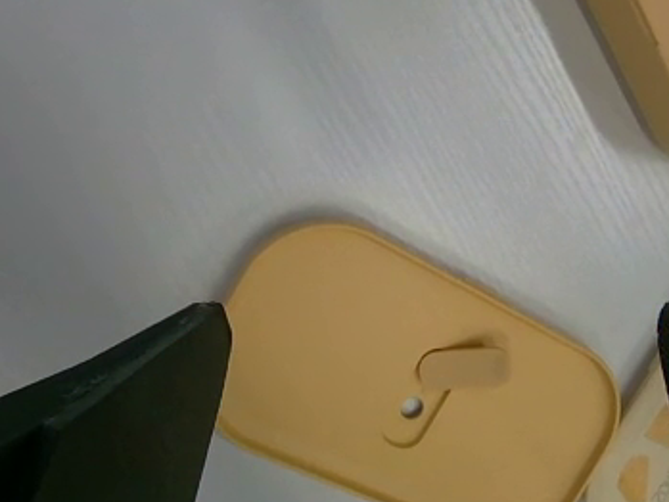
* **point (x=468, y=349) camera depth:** 12.3 inches
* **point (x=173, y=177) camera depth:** 11.3 inches
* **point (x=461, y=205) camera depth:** 12.1 inches
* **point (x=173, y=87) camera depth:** 11.0 inches
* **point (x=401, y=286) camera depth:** 12.1 inches
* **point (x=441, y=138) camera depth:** 11.8 inches
